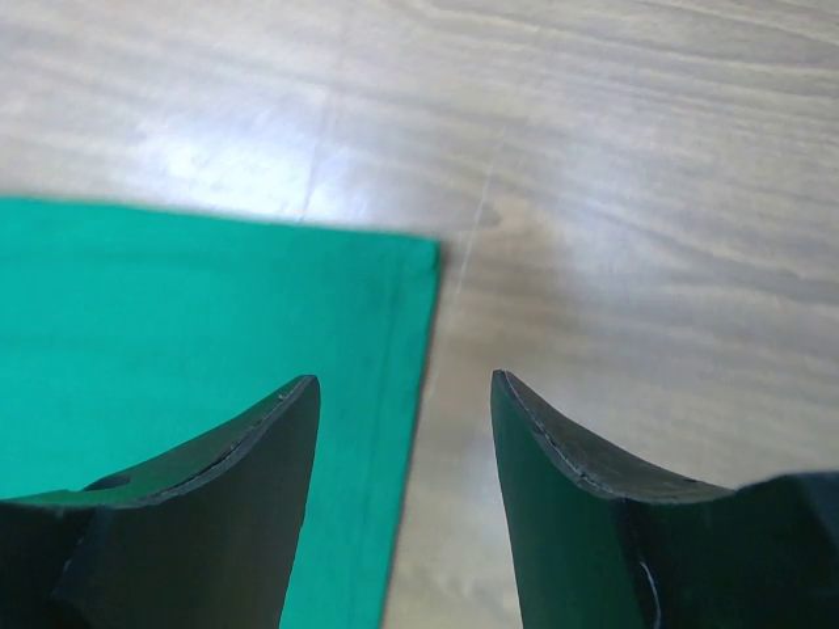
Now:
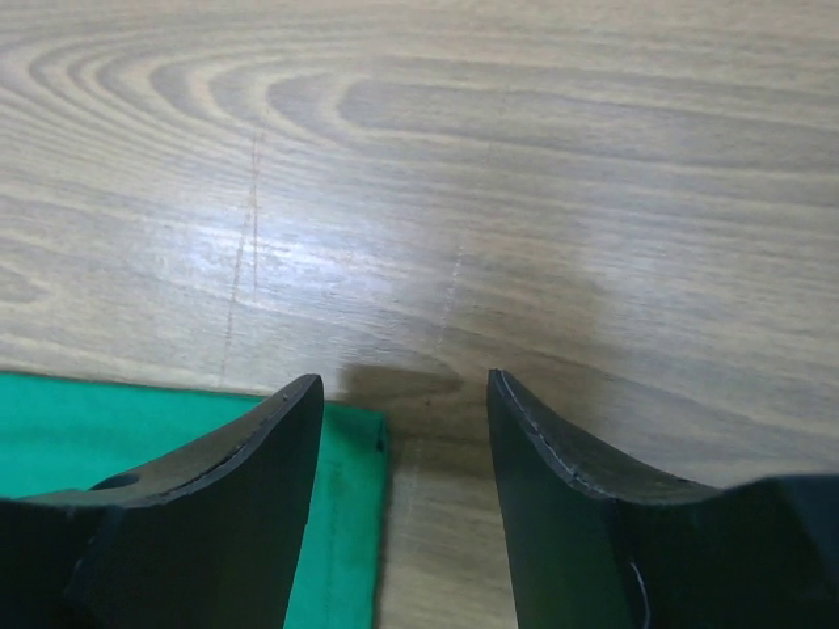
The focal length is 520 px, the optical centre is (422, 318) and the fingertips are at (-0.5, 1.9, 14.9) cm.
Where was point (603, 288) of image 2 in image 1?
[615, 150]
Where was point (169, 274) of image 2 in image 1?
[264, 123]
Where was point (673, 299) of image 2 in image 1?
[667, 160]
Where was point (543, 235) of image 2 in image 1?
[574, 104]
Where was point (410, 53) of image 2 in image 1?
out of view
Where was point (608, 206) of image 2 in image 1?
[626, 85]
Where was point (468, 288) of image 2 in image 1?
[511, 144]
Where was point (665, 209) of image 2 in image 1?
[669, 88]
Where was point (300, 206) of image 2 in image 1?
[380, 71]
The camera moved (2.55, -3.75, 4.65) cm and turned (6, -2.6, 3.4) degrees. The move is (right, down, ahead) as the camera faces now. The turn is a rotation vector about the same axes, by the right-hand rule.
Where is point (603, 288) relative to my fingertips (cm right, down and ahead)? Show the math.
Match in image 1: (615, 150)
Lens distortion: small
With the camera's turn undone = (615, 150) rotated by (-6, 2.6, -3.4) degrees = (628, 194)
Shift in y = 194 - 288 = -94 px
Pixels from centre = 194 - 318 = -124 px
Depth = (focal length * move down - pixels from centre * move ahead) / shift = (520 * (-3.75) - (-124) * 4.65) / (-94) = (-1950 - (-576.6)) / (-94) = -1373.4 / (-94) = 14.6 cm
Right of the camera = (x - centre x) * depth / focal length = (603 - 422) * 14.6 / 520 = 5.1 cm
Down from the camera = (y - centre y) * depth / focal length = (288 - 318) * 14.6 / 520 = -0.8 cm
From the fingertips = (right, down, depth) - fingertips = (5.1, -0.8, 14.6) - (-0.5, 1.9, 14.9) = (5.6, -2.7, -0.3) cm
Between the fingers? no
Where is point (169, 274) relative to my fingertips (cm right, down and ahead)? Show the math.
Match in image 1: (264, 123)
Lens distortion: small
With the camera's turn undone = (264, 123) rotated by (-6, 2.6, -3.4) degrees = (285, 193)
Shift in x = 285 - 169 = 116 px
Pixels from centre = 285 - 422 = -137 px
Depth = (focal length * move right - pixels from centre * move ahead) / shift = (520 * 2.55 - (-137) * 4.65) / 116 = (1326 - (-637.05)) / 116 = 1963.05 / 116 = 16.9 cm
Right of the camera = (x - centre x) * depth / focal length = (169 - 422) * 16.9 / 520 = -8.2 cm
Down from the camera = (y - centre y) * depth / focal length = (274 - 318) * 16.9 / 520 = -1.4 cm
From the fingertips = (right, down, depth) - fingertips = (-8.2, -1.4, 16.9) - (-0.5, 1.9, 14.9) = (-7.7, -3.3, 2.0) cm
Between the fingers? no
